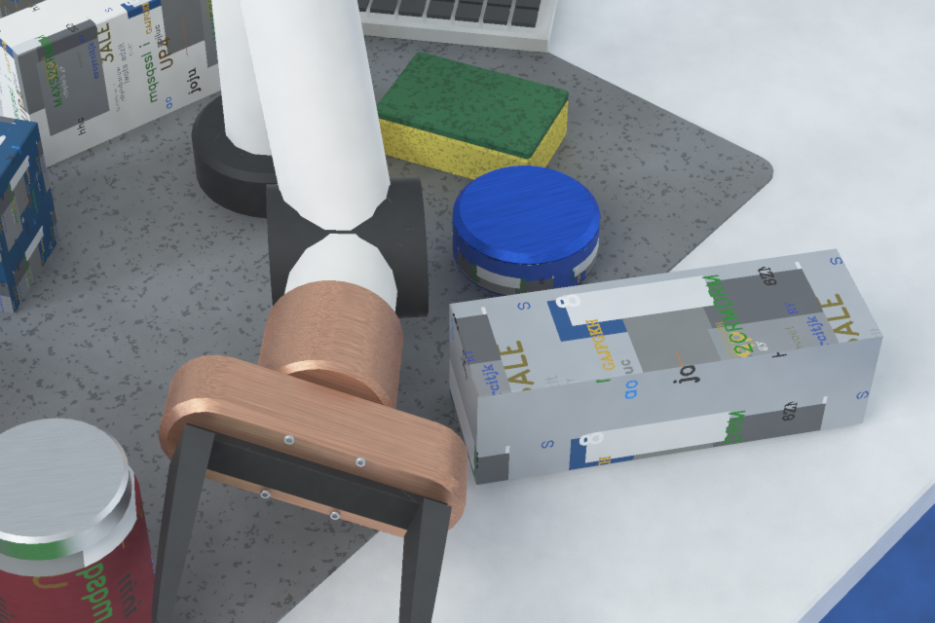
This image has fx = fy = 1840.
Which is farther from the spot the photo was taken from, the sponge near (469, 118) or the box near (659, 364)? The more distant is the sponge.
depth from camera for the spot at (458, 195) 1.069 m.
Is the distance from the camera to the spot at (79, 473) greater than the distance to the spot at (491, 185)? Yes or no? No
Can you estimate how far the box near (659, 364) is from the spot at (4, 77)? Somewhere around 0.450 m.
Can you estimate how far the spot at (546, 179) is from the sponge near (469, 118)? It comes to 0.073 m.
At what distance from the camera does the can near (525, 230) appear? The camera is 1.041 m from the can near (525, 230).
